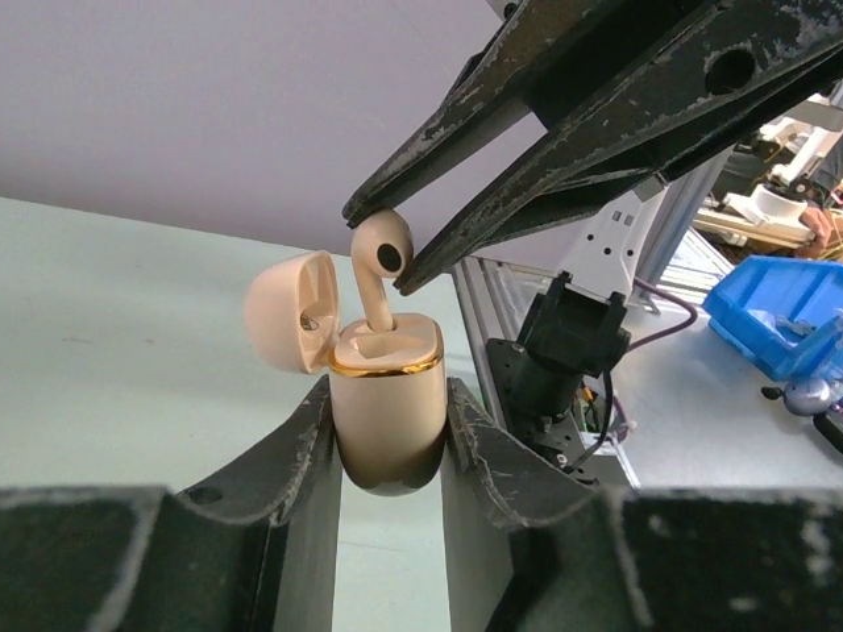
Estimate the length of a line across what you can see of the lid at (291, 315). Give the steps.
Physical size ≈ 2.2 cm
Endpoints: (287, 259), (296, 372)
Size in the image = √((296 − 287)² + (372 − 259)²) = 113 px
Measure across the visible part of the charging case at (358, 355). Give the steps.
Physical size ≈ 4.9 cm
Endpoints: (287, 260), (439, 462)
Size in the image = √((439 − 287)² + (462 − 260)²) = 253 px
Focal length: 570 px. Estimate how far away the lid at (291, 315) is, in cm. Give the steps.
Depth = focal length × physical size ÷ size in the image = 570 × 2.2 ÷ 113 = 11.1 cm
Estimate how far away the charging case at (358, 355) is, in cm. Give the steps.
Depth = focal length × physical size ÷ size in the image = 570 × 4.9 ÷ 253 = 11.0 cm
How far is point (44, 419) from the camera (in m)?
0.433
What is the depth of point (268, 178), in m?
0.743
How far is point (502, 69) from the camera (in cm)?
12.0
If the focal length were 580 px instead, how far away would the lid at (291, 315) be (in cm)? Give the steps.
Depth = focal length × physical size ÷ size in the image = 580 × 2.2 ÷ 113 = 11.3 cm
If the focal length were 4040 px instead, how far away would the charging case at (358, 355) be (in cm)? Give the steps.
Depth = focal length × physical size ÷ size in the image = 4040 × 4.9 ÷ 253 = 78.2 cm
